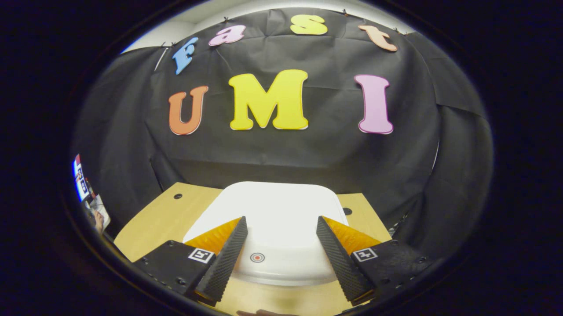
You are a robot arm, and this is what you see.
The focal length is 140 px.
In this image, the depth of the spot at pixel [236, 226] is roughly 12.4 cm.
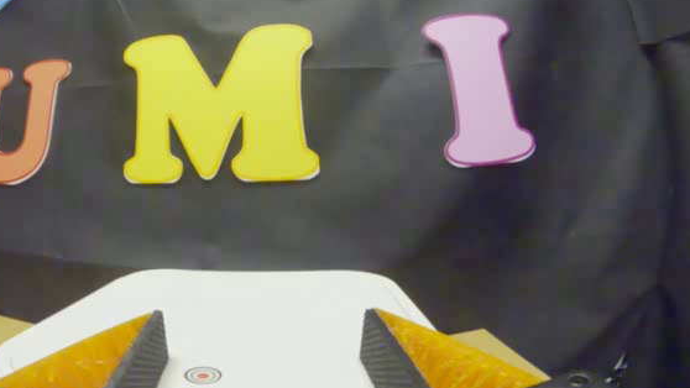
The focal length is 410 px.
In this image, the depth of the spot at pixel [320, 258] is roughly 66.9 cm.
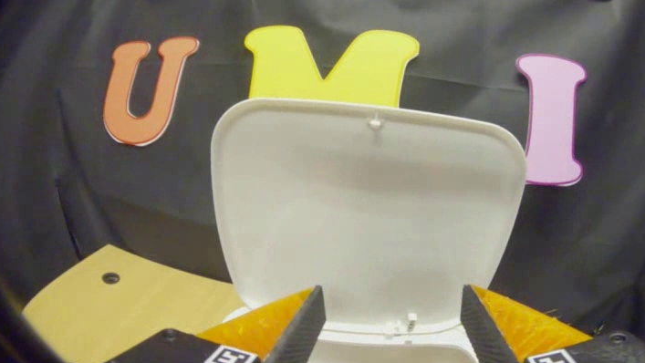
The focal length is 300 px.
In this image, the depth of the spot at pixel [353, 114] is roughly 15.5 cm.
